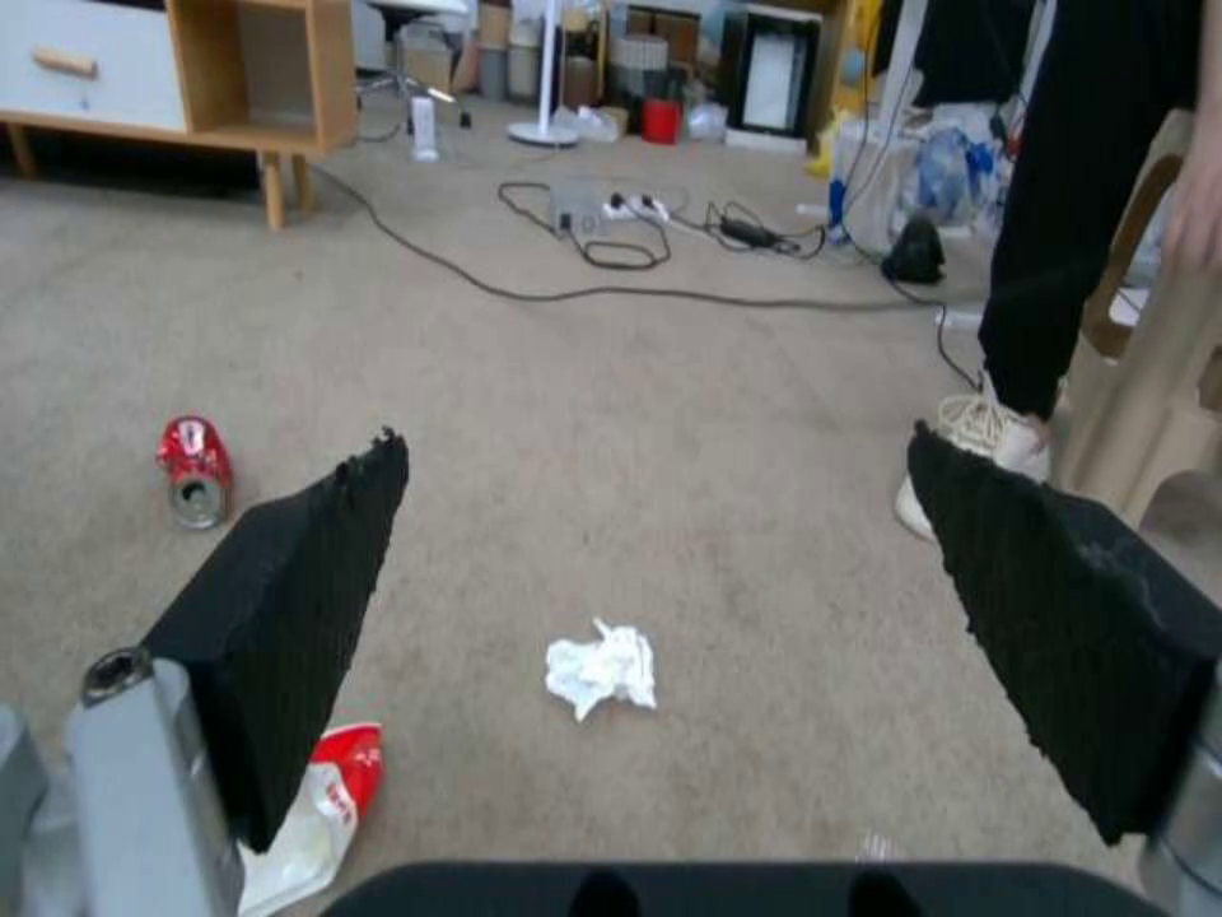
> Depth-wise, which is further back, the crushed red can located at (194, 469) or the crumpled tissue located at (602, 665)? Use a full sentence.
Of the pair the crushed red can located at (194, 469) and the crumpled tissue located at (602, 665), the one farther out is the crushed red can.
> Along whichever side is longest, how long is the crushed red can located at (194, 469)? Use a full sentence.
End to end, the crushed red can located at (194, 469) spans about 13.5 cm.
